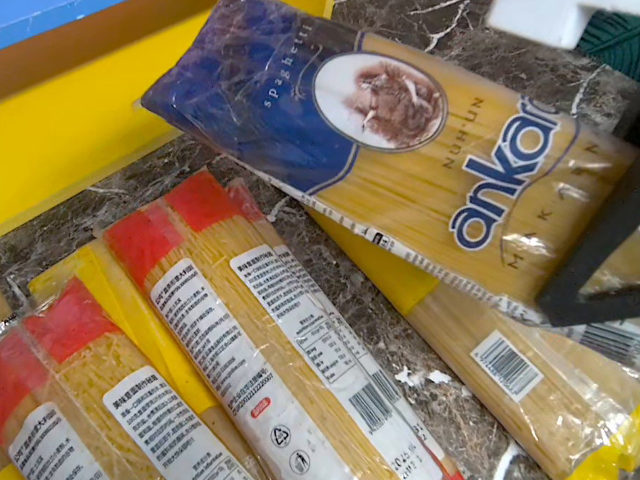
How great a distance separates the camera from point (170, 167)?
1.333ft

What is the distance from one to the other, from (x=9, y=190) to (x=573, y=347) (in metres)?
0.419

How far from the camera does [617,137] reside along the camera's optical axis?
0.629ft

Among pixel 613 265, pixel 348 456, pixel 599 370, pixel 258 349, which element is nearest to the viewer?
pixel 613 265

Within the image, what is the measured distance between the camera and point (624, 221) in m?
0.172

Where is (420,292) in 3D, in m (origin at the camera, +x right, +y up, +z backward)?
(0.069, -0.035, -0.355)

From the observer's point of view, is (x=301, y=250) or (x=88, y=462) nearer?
(x=88, y=462)

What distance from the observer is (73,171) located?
1.226 feet

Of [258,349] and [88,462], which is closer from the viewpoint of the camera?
[88,462]

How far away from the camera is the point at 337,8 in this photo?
0.580 metres

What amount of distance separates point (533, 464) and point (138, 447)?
24.7 centimetres

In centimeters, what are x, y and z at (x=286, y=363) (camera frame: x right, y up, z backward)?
(-2.0, -6.4, -26.8)

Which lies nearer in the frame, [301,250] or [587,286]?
[587,286]

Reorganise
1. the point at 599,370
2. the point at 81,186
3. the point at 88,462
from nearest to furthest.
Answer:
1. the point at 88,462
2. the point at 599,370
3. the point at 81,186

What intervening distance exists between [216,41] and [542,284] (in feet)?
0.582

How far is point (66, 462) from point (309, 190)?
0.538ft

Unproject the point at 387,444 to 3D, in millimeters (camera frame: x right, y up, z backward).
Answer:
(33, -100, -256)

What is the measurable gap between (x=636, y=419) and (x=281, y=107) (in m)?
0.281

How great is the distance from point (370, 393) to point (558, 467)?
13.1 centimetres

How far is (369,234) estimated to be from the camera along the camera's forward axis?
0.207 meters

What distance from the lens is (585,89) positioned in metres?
0.563

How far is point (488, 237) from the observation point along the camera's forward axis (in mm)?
197

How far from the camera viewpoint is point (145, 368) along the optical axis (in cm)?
25.3
